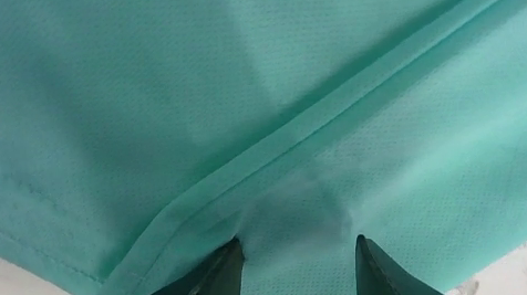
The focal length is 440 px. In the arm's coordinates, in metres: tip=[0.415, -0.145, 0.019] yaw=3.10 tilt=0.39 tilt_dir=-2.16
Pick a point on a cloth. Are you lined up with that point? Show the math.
Cloth: pixel (163, 93)
Spot straight below the gripper: (294, 243)
Error right in the picture ≈ -0.035 m
Error up in the picture ≈ 0.055 m
Picture right, in the arm's axes = (cos(yaw), sin(yaw)) = (cos(3.10), sin(3.10)) = (-0.999, 0.042)
Picture up, in the arm's axes = (-sin(yaw), cos(yaw)) = (-0.042, -0.999)
Move = error right × picture right + error up × picture up = -0.035 × (-0.999, 0.042) + 0.055 × (-0.042, -0.999) = (0.033, -0.056) m
Goal = tip + move = (0.415, -0.145) + (0.033, -0.056) = (0.448, -0.201) m
Distance to move = √(0.033² + (-0.056)²) = 0.065 m
Lined up (within 0.02 m)? 0.065 ≥ 0.02, so no
